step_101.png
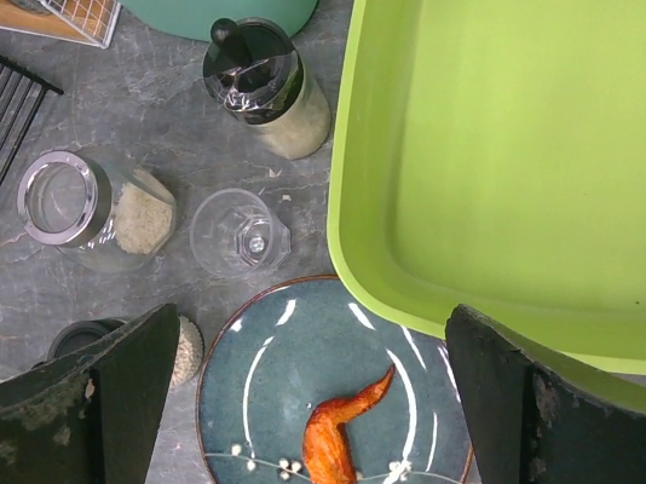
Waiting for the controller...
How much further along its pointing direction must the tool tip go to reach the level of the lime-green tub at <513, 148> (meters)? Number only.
0.210
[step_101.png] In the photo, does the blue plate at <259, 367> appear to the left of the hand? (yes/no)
Yes.
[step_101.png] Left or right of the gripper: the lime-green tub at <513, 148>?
right
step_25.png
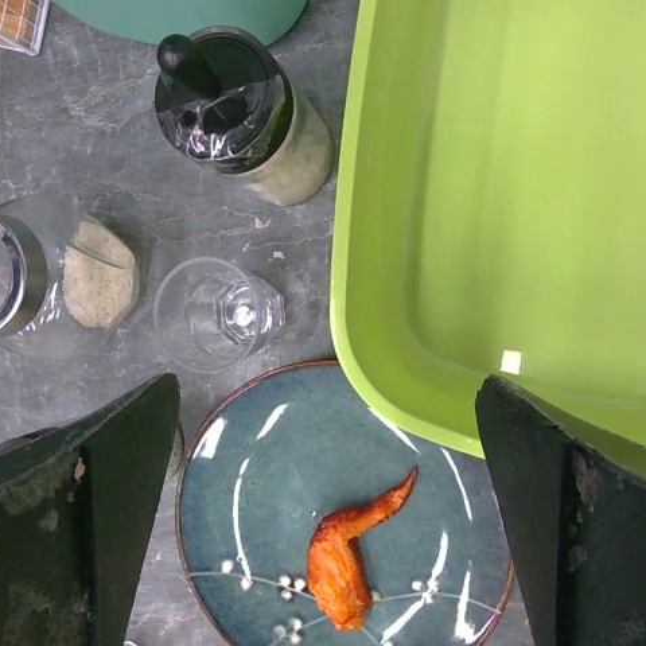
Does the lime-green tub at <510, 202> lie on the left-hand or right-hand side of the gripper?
right
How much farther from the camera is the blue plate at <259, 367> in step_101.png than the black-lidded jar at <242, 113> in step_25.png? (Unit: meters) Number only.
0.150
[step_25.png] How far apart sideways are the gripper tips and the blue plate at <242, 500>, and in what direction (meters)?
left by 0.057
